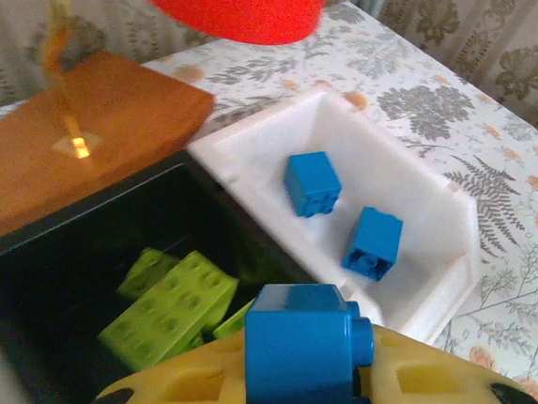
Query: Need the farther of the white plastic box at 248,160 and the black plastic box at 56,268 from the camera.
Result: The white plastic box, I'd say.
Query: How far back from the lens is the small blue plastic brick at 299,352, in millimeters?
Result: Looks like 65 millimeters.
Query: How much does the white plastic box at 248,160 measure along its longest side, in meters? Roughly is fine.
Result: About 0.19 meters, I think.
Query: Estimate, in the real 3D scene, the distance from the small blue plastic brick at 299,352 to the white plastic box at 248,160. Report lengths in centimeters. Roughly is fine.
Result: Roughly 20 centimeters.
